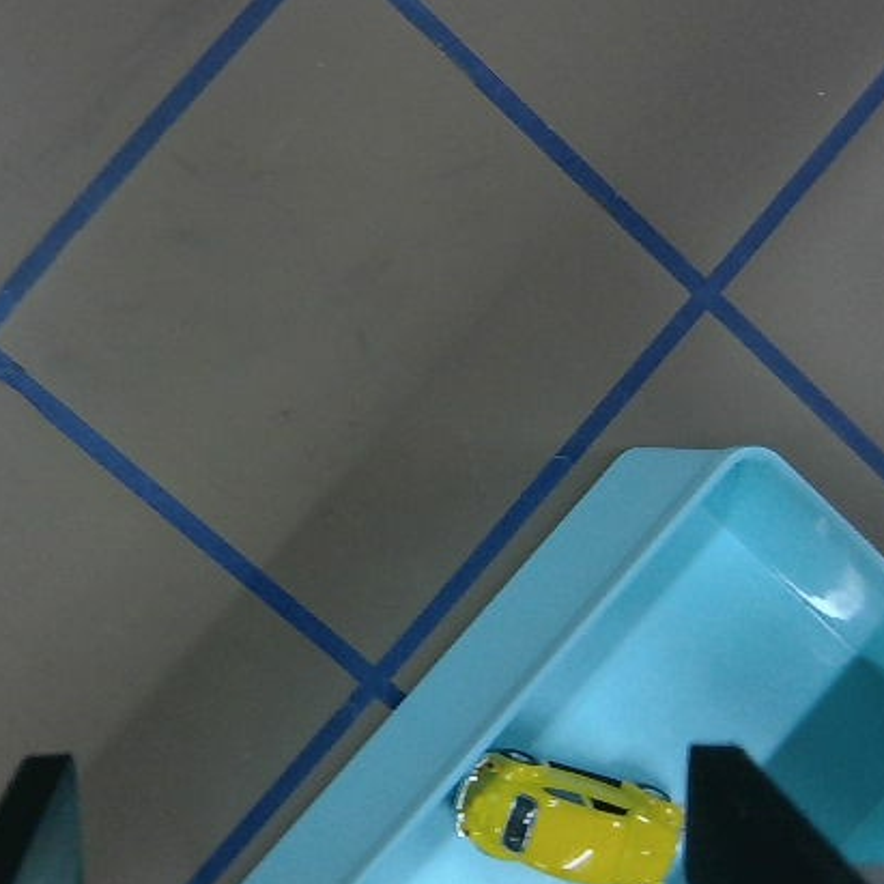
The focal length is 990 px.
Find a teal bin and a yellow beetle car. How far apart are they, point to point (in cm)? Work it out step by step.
Teal bin: at (700, 605), depth: about 47.3 cm
Yellow beetle car: at (590, 829), depth: about 43.4 cm
Offset across the image: about 11.0 cm
Depth offset = 47.3 - 43.4 = 3.9 cm
Distance = sqrt(offset across the image^2 + depth offset^2) = sqrt(11.0^2 + 3.9^2) = 11.7 cm
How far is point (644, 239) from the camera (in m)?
0.459
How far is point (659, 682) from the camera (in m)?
0.474
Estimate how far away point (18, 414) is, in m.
0.438
